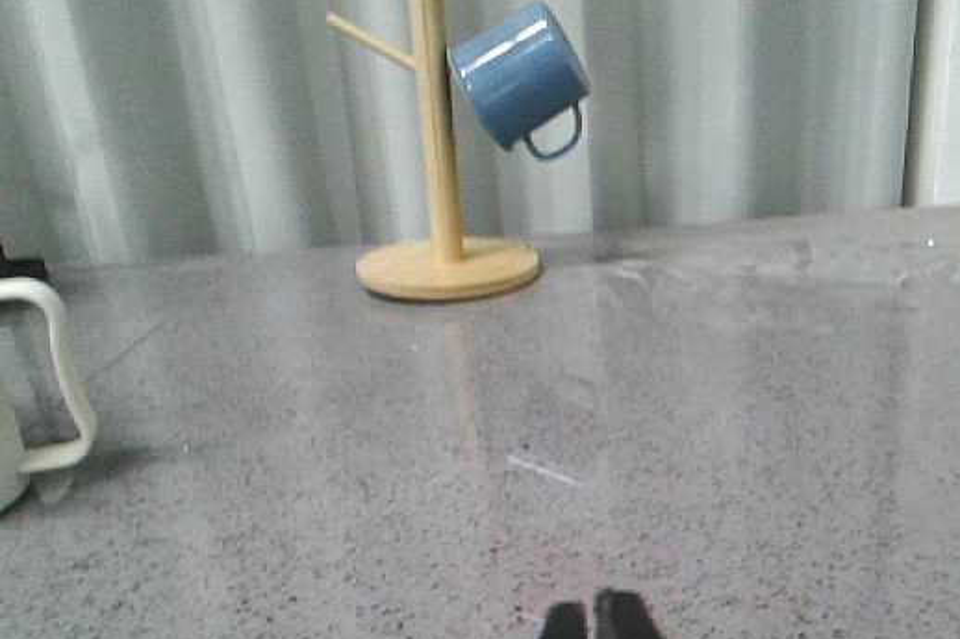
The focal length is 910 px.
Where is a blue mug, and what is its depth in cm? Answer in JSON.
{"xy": [519, 78], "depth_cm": 57.1}
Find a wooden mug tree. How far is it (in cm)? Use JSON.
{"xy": [447, 263], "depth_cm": 63.3}
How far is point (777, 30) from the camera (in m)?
0.742
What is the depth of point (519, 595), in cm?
28.7
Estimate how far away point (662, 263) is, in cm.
65.4
